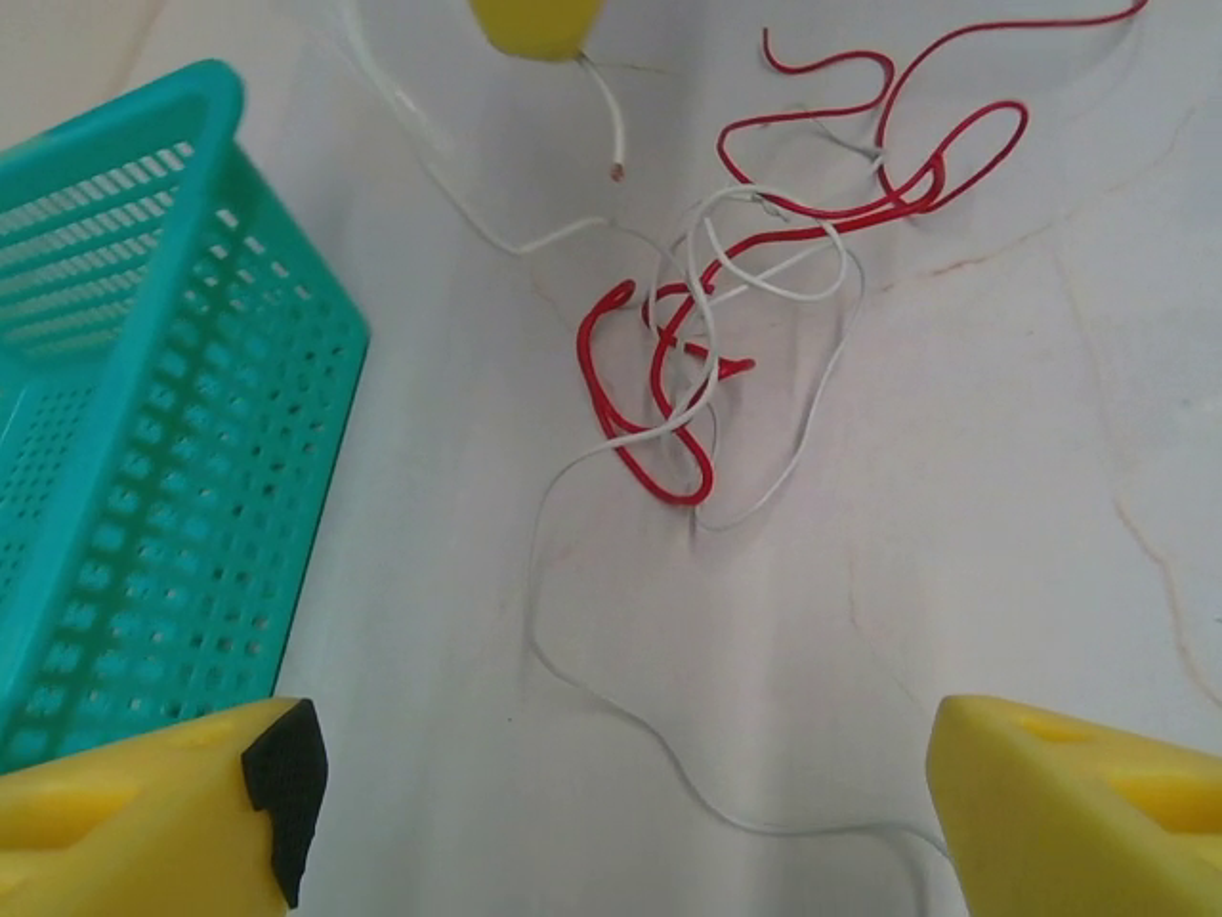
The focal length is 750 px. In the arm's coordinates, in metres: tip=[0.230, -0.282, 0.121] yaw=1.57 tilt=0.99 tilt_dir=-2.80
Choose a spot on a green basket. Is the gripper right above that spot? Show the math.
Green basket: pixel (184, 342)
Where the gripper would land: (832, 778)
Offset right in the picture ≈ -0.148 m
Offset up in the picture ≈ 0.118 m
Picture right, in the arm's axes = (cos(yaw), sin(yaw)) = (cos(1.57), sin(1.57)) = (0.001, 1.000)
Picture up, in the arm's axes = (-sin(yaw), cos(yaw)) = (-1.000, 0.001)
Move = offset right × picture right + offset up × picture up = -0.148 × (0.001, 1.000) + 0.118 × (-1.000, 0.001) = (-0.118, -0.148) m
Target = tip + move = (0.230, -0.282) + (-0.118, -0.148) = (0.112, -0.430) m
Distance to move = √((-0.118)² + (-0.148)²) = 0.189 m
Lined up (within 0.02 m)? 0.189 ≥ 0.02, so no
